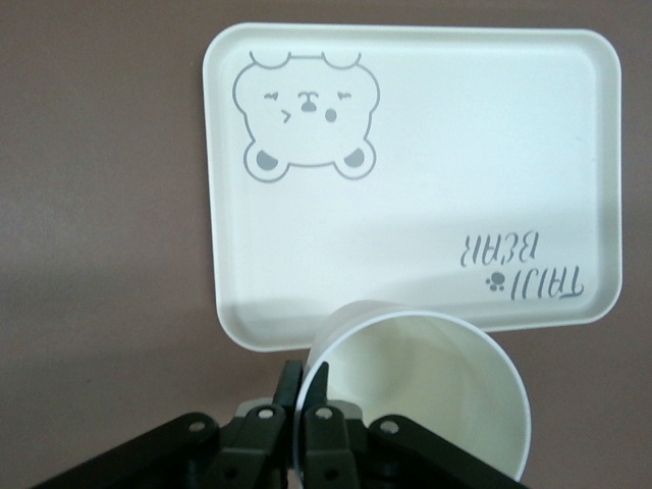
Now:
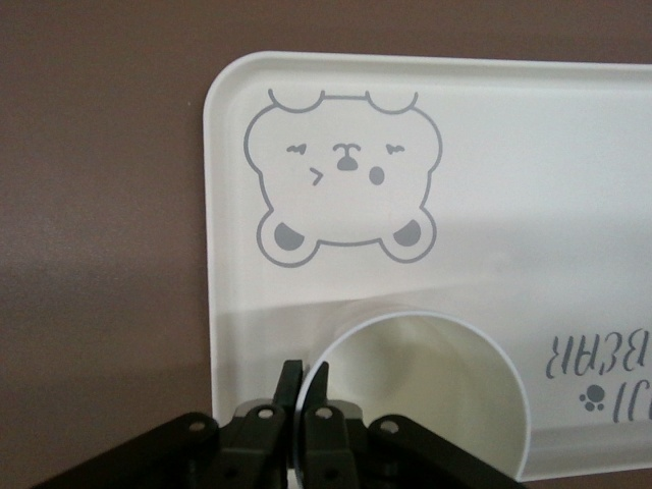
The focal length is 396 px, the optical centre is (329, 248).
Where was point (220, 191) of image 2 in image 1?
[216, 127]
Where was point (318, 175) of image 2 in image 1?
[287, 115]
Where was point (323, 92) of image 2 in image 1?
[290, 53]
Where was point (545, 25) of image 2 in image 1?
out of view
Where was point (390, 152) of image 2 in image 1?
[341, 98]
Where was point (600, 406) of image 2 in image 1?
[501, 288]
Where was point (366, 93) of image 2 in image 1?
[322, 53]
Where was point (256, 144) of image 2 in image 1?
[241, 93]
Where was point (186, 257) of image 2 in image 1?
[193, 176]
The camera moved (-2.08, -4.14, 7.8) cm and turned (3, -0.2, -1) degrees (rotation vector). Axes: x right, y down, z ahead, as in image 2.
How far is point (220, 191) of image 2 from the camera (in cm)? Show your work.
In image 1: (216, 127)
Lens distortion: small
Without the rotation = (216, 127) rotated by (-3, 0.2, 1) degrees = (221, 148)
Shift in y = 148 - 191 = -43 px
Pixels from centre = 148 - 248 = -100 px
Depth = (focal length × move down - pixels from centre × move ahead) / shift = (396 × (-4.14) - (-100) × 7.8) / (-43) = (-1639.44 - (-780)) / (-43) = -859.44 / (-43) = 20.0 cm
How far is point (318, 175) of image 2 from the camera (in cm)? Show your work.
In image 1: (287, 115)
Lens distortion: small
Without the rotation = (287, 115) rotated by (-3, 0.2, 1) degrees = (291, 137)
Shift in y = 137 - 175 = -38 px
Pixels from centre = 137 - 248 = -111 px
Depth = (focal length × move down - pixels from centre × move ahead) / shift = (396 × (-4.14) - (-111) × 7.8) / (-38) = (-1639.44 - (-865.8)) / (-38) = -773.64 / (-38) = 20.4 cm
